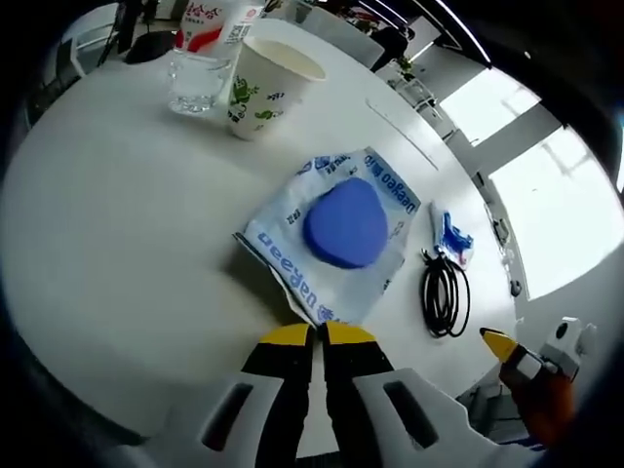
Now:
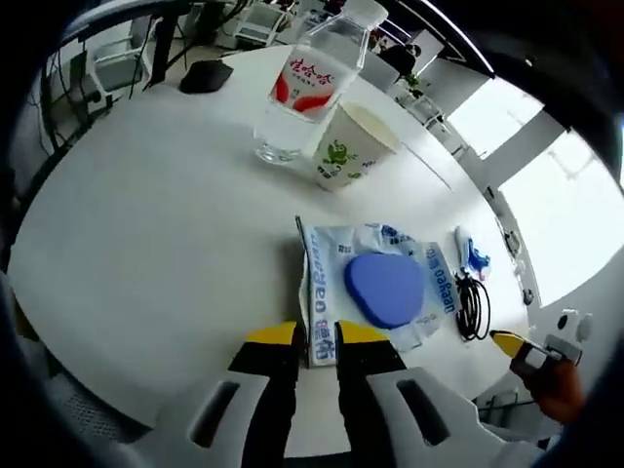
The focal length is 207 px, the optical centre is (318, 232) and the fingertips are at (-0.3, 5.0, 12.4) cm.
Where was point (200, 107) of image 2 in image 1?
[138, 75]
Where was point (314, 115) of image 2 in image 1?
[212, 53]
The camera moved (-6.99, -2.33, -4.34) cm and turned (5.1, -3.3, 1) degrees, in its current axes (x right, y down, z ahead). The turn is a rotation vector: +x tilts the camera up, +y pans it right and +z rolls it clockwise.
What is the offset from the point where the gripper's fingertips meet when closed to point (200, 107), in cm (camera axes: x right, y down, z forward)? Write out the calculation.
In image 1: (138, 75)
Lens distortion: too large to triangulate
Estimated depth ≈ 17.9 cm
Right of the camera ≈ -13.8 cm
Down from the camera ≈ -14.6 cm
From the fingertips = (right, down, depth) - fingertips = (-13.8, -14.6, 17.9) - (-0.3, 5.0, 12.4) = (-13.5, -19.6, 5.5) cm
Is that point where the fingertips would close? no
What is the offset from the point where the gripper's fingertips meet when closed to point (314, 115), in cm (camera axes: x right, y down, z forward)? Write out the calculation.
In image 1: (212, 53)
Lens distortion: too large to triangulate
Estimated depth ≈ 14.6 cm
Right of the camera ≈ -0.3 cm
Down from the camera ≈ -9.3 cm
From the fingertips = (right, down, depth) - fingertips = (-0.3, -9.3, 14.6) - (-0.3, 5.0, 12.4) = (0.0, -14.3, 2.2) cm
Is that point where the fingertips would close? no
